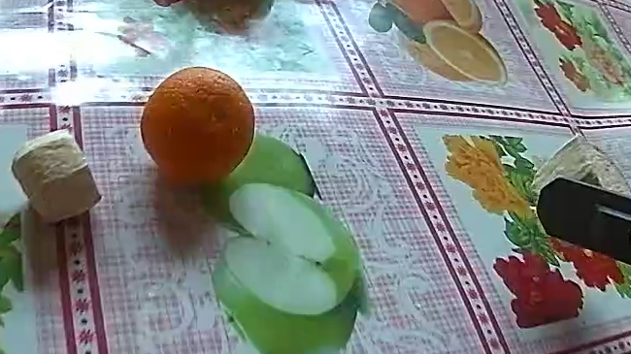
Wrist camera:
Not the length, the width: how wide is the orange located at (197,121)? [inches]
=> 1.4 inches
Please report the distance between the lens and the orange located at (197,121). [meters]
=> 0.171 meters
